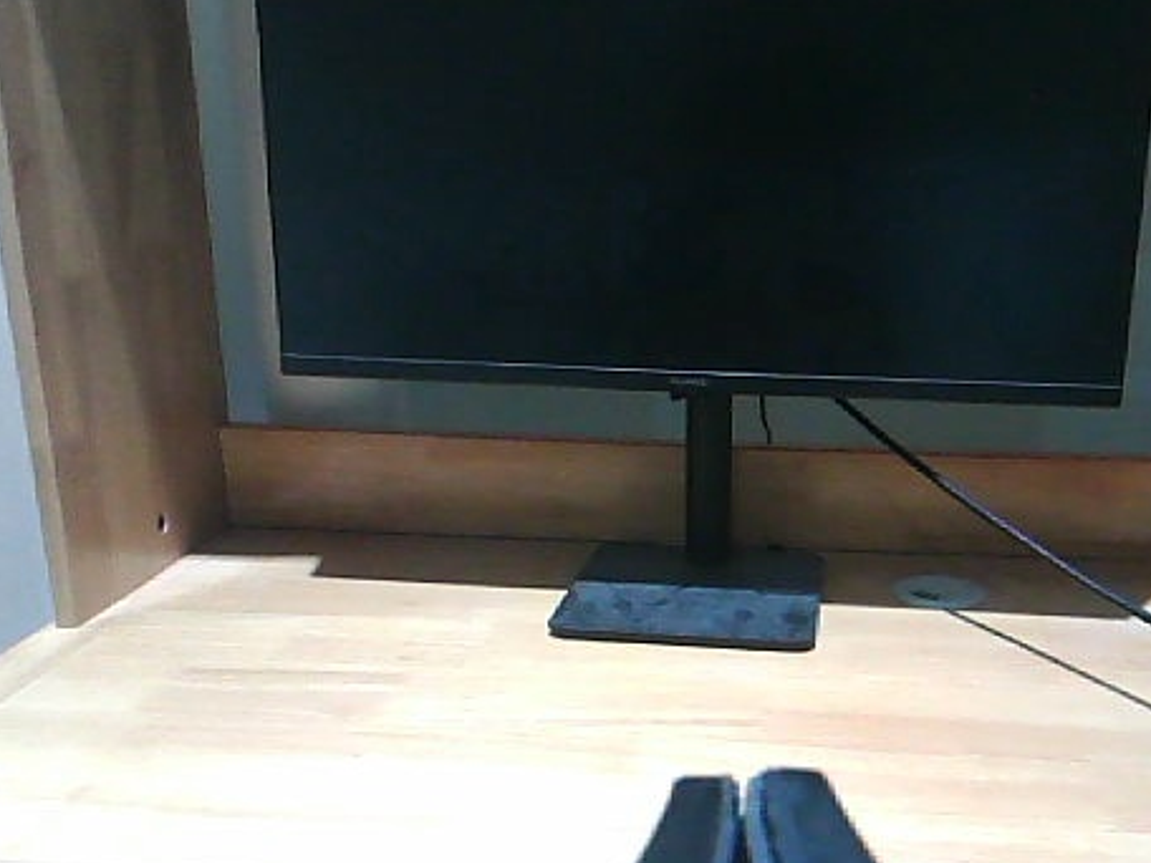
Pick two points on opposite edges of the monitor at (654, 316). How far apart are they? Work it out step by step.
Real size ≈ 53.2 cm
Edges: (278, 316), (1129, 316)
Size in the image = 1129 − 278 = 851 px
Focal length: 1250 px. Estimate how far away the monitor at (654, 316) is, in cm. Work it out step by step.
Depth = focal length × real size ÷ size in the image = 1250 × 53.2 ÷ 851 = 78.1 cm
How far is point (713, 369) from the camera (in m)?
0.795
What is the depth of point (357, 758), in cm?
64.6
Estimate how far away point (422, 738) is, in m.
0.668
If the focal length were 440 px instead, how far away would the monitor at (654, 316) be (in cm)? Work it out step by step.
Depth = focal length × real size ÷ size in the image = 440 × 53.2 ÷ 851 = 27.5 cm
